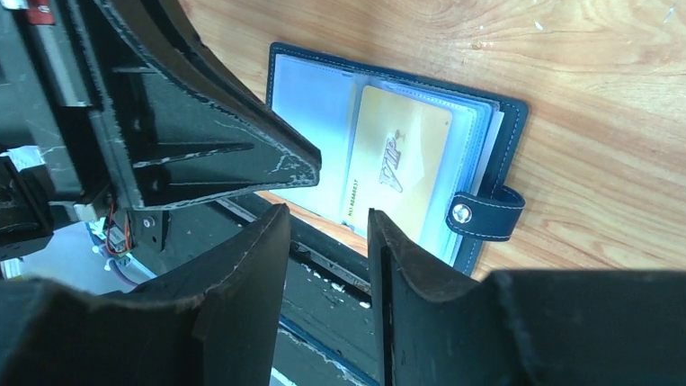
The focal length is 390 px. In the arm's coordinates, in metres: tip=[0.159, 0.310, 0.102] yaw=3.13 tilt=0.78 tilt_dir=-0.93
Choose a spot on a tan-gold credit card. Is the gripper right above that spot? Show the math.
Tan-gold credit card: pixel (403, 125)
Where the gripper would land: (401, 168)
Error right in the image ≈ 0.001 m
Error up in the image ≈ 0.023 m
Image right, in the arm's axes = (cos(yaw), sin(yaw)) = (cos(3.13), sin(3.13)) = (-1.000, 0.012)
Image up, in the arm's axes = (-sin(yaw), cos(yaw)) = (-0.012, -1.000)
Move = error right · image right + error up · image up = 0.001 · (-1.000, 0.012) + 0.023 · (-0.012, -1.000) = (-0.001, -0.023) m
New position = tip + move = (0.159, 0.310) + (-0.001, -0.023) = (0.158, 0.287) m
Distance to move = √((-0.001)² + (-0.023)²) = 0.023 m
Lined up (within 0.02 m)? 0.023 ≥ 0.02, so no
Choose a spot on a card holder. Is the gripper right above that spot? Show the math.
Card holder: pixel (313, 75)
Where the gripper would land: (401, 168)
Error right in the image ≈ -0.060 m
Error up in the image ≈ 0.047 m
Image right, in the arm's axes = (cos(yaw), sin(yaw)) = (cos(3.13), sin(3.13)) = (-1.000, 0.012)
Image up, in the arm's axes = (-sin(yaw), cos(yaw)) = (-0.012, -1.000)
Move = error right · image right + error up · image up = -0.060 · (-1.000, 0.012) + 0.047 · (-0.012, -1.000) = (0.059, -0.048) m
New position = tip + move = (0.159, 0.310) + (0.059, -0.048) = (0.218, 0.262) m
Distance to move = √(0.059² + (-0.048)²) = 0.076 m
Lined up (within 0.02 m)? 0.076 ≥ 0.02, so no
